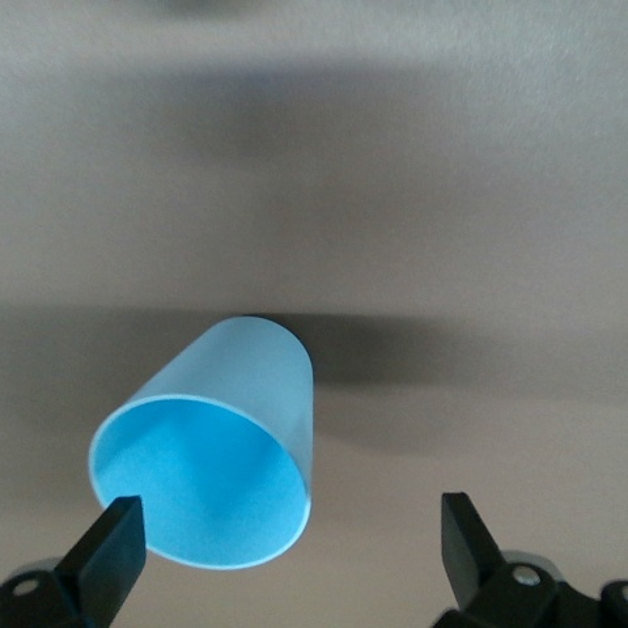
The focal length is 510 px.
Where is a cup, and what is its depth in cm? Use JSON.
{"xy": [229, 489], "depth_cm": 20.8}
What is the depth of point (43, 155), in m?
0.211
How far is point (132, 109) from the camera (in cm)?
19.9
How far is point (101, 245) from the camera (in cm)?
22.6
